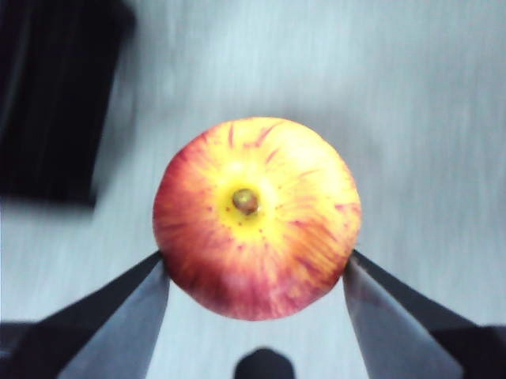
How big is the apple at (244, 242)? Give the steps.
Real size ≈ 6.3 cm
Endpoints: (214, 310), (297, 123)
Size in pixels = √((297 - 214)² + (310 - 123)²) = 205 px
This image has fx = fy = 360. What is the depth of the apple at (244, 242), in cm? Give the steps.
Depth = focal length × real size / size in pixels = 360 × 6.3 / 205 = 11.1 cm
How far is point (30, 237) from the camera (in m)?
0.186
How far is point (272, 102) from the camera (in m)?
0.180
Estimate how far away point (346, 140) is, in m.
0.173
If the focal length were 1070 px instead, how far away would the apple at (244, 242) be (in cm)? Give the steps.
Depth = focal length × real size / size in pixels = 1070 × 6.3 / 205 = 32.9 cm
